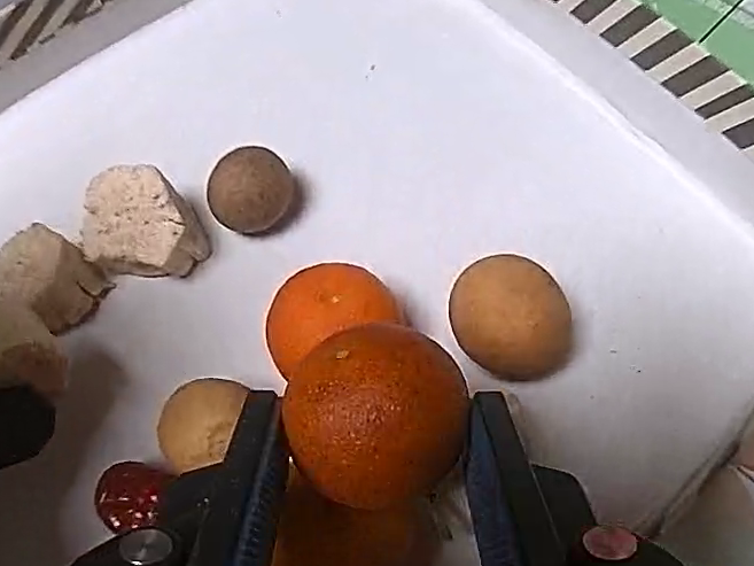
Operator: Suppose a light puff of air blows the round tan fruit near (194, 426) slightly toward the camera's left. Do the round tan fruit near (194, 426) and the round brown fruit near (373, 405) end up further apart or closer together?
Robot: further apart
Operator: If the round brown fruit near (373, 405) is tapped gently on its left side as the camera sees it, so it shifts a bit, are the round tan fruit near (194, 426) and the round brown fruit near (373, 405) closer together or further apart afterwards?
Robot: further apart
